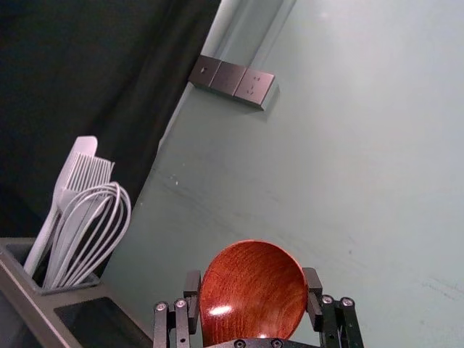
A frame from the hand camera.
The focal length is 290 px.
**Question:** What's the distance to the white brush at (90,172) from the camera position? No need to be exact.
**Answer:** 0.23 metres

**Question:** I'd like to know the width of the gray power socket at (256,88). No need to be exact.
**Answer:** 0.09 metres

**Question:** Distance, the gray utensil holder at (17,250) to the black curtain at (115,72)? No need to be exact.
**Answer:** 0.66 metres

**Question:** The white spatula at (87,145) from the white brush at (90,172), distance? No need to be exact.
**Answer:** 0.04 metres

